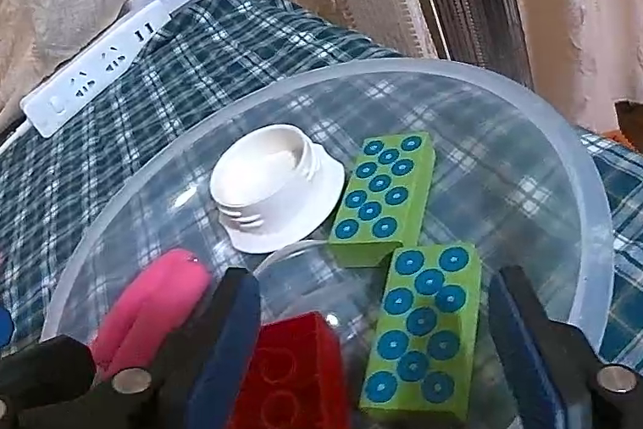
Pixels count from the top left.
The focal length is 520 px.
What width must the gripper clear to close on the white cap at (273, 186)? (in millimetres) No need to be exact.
About 56mm.
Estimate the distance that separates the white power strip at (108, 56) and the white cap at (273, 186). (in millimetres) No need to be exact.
About 352mm.
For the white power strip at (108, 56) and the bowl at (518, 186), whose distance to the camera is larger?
The white power strip.
